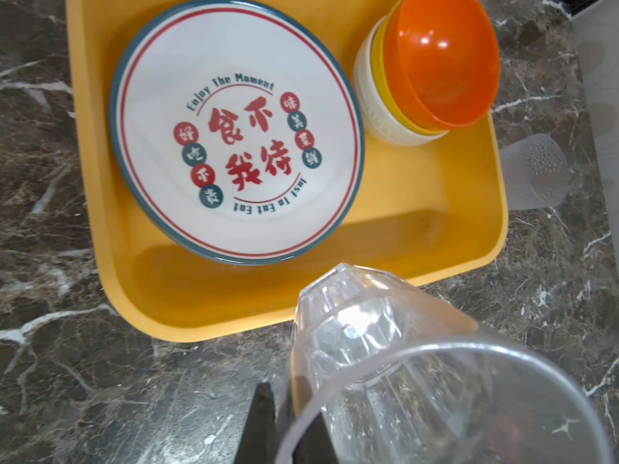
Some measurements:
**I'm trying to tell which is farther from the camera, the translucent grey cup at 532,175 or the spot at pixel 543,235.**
It's the spot at pixel 543,235.

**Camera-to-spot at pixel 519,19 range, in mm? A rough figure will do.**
Somewhere near 489 millimetres.

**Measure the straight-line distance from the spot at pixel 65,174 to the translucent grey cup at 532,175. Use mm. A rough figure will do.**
Estimated: 424 millimetres.

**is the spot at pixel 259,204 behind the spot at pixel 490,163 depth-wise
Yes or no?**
No.

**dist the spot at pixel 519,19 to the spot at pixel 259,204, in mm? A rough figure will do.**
They're about 526 millimetres apart.

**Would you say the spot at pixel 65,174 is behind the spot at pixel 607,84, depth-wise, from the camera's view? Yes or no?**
No.

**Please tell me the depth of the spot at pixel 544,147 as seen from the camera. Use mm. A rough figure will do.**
333 millimetres.

